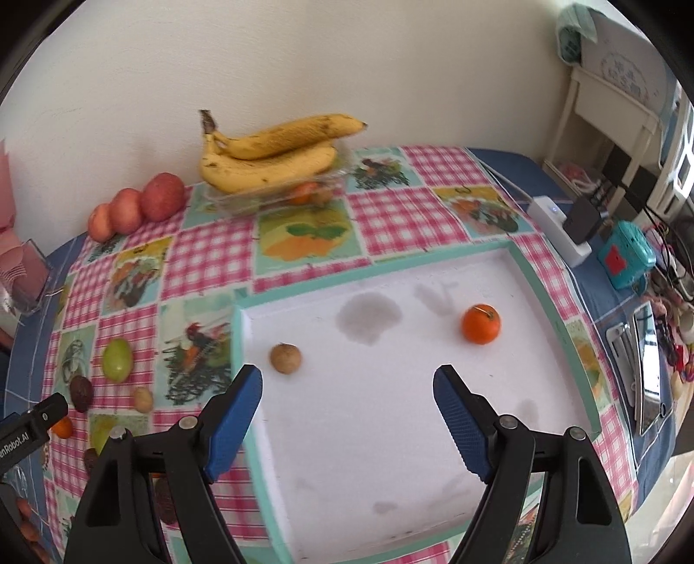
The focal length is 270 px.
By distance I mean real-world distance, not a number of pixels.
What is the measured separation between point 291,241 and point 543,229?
35.1 centimetres

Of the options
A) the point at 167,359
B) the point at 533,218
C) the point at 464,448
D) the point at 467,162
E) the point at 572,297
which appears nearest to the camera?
the point at 464,448

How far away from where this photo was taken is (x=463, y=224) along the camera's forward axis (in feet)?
0.957

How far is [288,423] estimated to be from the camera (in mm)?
191

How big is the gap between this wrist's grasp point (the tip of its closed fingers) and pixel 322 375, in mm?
89

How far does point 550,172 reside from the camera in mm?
427

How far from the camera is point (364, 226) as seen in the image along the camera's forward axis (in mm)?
295

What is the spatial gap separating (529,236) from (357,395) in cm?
29.3

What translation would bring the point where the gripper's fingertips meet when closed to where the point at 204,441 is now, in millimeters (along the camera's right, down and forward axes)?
(-43, 6, -66)

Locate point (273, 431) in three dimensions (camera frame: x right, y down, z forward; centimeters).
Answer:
(-5.8, 10.6, 18.7)

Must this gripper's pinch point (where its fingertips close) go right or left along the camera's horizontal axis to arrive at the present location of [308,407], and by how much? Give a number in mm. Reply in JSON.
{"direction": "left", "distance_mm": 31}

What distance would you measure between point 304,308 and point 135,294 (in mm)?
229

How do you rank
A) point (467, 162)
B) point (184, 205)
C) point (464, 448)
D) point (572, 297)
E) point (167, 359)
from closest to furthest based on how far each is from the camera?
point (464, 448), point (167, 359), point (572, 297), point (184, 205), point (467, 162)

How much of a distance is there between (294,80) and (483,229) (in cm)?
34.5

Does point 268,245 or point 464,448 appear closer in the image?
point 464,448

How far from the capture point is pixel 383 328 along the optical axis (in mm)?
232

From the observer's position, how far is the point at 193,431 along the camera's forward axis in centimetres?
6.5

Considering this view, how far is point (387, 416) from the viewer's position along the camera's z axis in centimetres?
19.2

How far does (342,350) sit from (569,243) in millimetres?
331

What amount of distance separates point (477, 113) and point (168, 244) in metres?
0.568

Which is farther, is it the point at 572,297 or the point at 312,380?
the point at 572,297

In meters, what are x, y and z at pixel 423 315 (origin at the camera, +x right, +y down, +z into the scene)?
(0.071, 0.015, 0.237)

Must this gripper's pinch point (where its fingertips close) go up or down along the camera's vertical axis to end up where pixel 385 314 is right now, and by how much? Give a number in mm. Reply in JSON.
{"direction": "up", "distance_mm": 22}

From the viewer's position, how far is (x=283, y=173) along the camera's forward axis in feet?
0.890

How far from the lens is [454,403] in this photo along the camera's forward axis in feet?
0.282

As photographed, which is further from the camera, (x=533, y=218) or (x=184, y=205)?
(x=184, y=205)

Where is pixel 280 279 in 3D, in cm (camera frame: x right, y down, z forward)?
(-6.5, -1.9, 26.0)
